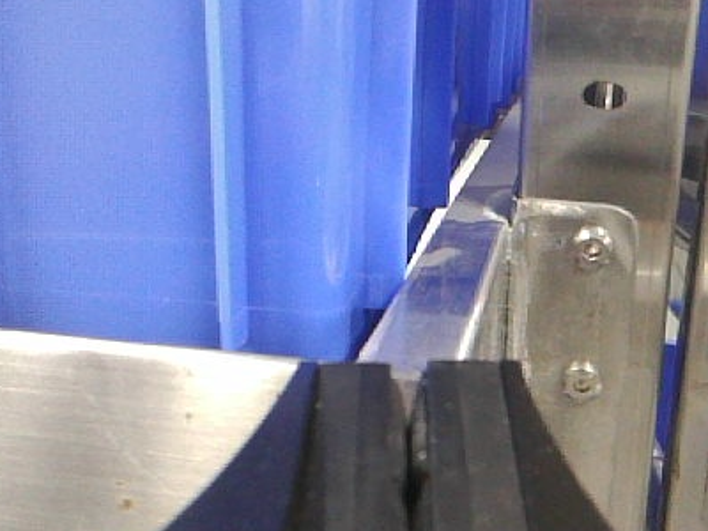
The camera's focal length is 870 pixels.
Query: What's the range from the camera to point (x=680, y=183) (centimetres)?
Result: It's 27.3 centimetres away.
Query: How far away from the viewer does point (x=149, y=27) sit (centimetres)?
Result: Its depth is about 19.1 centimetres.
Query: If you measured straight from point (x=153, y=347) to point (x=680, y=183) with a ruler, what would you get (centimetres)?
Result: About 17.1 centimetres apart.
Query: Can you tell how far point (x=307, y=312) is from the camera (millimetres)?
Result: Roughly 215 millimetres from the viewpoint.
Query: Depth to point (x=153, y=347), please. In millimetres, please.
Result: That's 202 millimetres.
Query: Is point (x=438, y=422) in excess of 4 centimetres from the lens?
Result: yes
